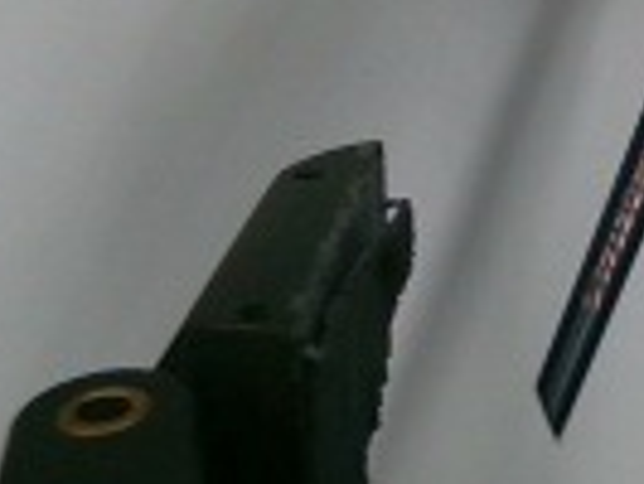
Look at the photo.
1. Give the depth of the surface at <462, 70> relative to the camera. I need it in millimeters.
about 229 mm
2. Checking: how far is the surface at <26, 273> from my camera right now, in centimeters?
about 22.6 cm
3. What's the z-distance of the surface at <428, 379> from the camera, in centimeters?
about 20.6 cm
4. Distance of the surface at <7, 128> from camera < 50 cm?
yes
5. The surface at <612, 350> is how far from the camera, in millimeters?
about 203 mm
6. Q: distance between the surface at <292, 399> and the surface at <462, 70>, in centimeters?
about 16.6 cm
